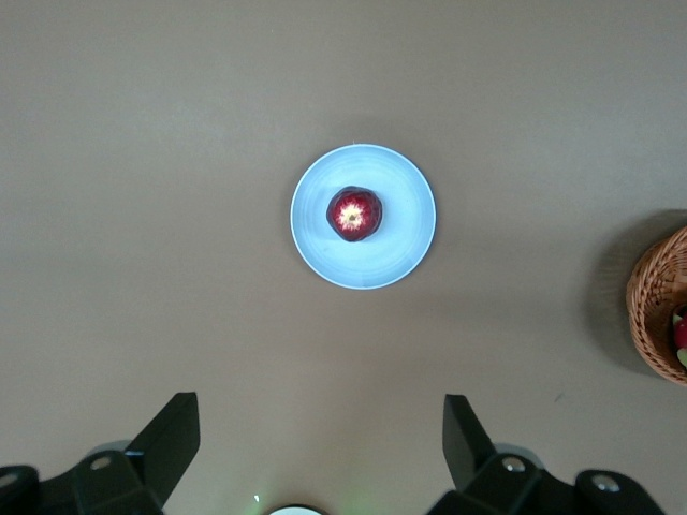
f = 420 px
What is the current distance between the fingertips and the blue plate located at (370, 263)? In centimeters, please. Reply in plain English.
The gap from the gripper tips to the blue plate located at (370, 263) is around 43.8 cm.

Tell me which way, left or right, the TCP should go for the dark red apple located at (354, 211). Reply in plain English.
To grasp the dark red apple located at (354, 211), the jaws have to slide right.

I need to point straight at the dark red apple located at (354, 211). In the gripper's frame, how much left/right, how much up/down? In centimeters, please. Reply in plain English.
To line the gripper up with the dark red apple located at (354, 211) in its own frame, it should move 1.9 cm right and 9.3 cm up.

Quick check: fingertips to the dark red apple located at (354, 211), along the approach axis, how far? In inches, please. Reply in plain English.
The approach depth from the fingertips to the dark red apple located at (354, 211) is about 14.0 in.

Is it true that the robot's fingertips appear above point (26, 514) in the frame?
Yes.

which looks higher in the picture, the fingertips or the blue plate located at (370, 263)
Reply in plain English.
In the picture, the blue plate located at (370, 263) appears higher than the fingertips.

